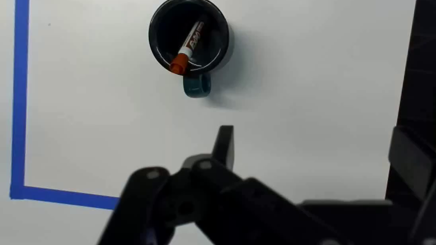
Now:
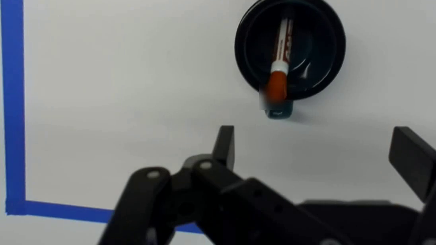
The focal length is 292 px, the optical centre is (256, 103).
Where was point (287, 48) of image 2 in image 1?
[192, 39]
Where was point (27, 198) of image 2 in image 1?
[25, 184]
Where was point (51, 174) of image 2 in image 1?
[43, 162]
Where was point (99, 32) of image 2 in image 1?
[77, 48]
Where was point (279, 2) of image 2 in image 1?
[176, 4]
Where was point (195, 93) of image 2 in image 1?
[147, 89]
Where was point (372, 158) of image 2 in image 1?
[301, 139]
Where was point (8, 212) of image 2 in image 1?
[11, 197]
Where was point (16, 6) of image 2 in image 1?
[24, 36]
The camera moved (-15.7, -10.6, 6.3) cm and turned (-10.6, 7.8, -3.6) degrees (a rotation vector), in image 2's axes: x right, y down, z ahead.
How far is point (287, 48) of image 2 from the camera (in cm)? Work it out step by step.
In image 1: (192, 39)
Lens distortion: small
Corrected for the turn = (192, 39) rotated by (10.6, -7.8, 3.6) degrees = (150, -31)
Disparity in x = 150 - 287 = -137 px
Pixels from centre = 150 - 256 = -106 px
Depth = (focal length * move right - pixels from centre * move ahead) / disparity = (292 * (-15.7) - (-106) * 6.3) / (-137) = (-4584.4 - (-667.8)) / (-137) = -3916.6 / (-137) = 28.6 cm
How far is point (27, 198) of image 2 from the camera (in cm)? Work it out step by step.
In image 1: (25, 184)
Lens distortion: small
Corrected for the turn = (25, 184) rotated by (10.6, -7.8, 3.6) degrees = (-42, 117)
Disparity in y = 117 - 198 = -81 px
Pixels from centre = 117 - 103 = 14 px
Depth = (focal length * move down - pixels from centre * move ahead) / disparity = (292 * (-10.6) - 14 * 6.3) / (-81) = (-3095.2 - 88.2) / (-81) = -3183.4 / (-81) = 39.3 cm
